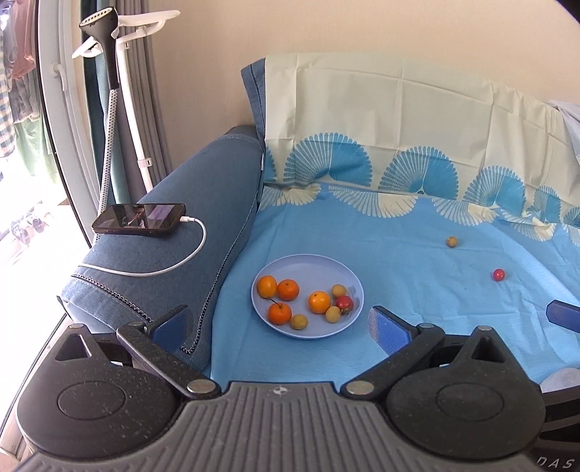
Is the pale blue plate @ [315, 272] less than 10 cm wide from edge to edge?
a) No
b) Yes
a

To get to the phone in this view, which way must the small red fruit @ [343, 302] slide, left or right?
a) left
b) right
a

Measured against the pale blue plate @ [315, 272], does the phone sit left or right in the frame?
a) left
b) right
a

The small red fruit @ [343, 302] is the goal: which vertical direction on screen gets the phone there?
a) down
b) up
a

